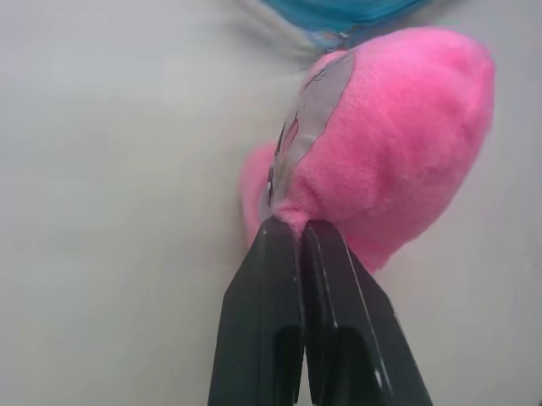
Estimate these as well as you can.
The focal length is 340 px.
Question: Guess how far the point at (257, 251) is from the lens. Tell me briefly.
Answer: It's about 72 millimeters away.

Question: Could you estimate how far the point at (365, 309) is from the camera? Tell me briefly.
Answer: About 61 millimeters from the camera.

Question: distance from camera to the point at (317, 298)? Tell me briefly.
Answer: Roughly 65 millimeters.

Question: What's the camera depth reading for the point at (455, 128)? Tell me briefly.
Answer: Roughly 81 millimeters from the viewpoint.

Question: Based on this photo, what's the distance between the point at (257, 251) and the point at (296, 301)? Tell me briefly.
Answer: I'd say 16 millimeters.

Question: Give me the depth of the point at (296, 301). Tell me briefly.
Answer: About 61 millimeters.

